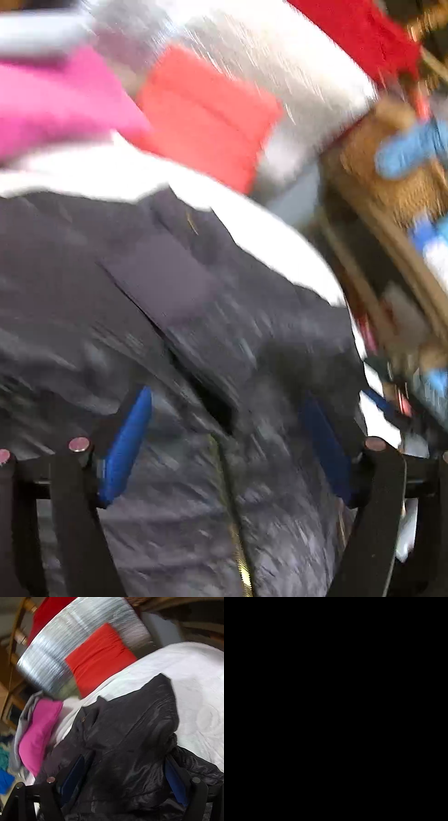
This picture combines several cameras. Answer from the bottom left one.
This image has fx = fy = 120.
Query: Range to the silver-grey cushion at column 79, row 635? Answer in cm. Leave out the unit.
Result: 73
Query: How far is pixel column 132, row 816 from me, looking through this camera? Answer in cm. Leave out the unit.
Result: 12
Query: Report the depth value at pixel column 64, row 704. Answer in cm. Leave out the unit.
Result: 64
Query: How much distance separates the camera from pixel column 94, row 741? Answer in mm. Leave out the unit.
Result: 288
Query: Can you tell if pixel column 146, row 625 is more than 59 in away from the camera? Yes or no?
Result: no
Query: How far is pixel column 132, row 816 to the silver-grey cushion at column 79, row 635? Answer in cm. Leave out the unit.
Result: 96
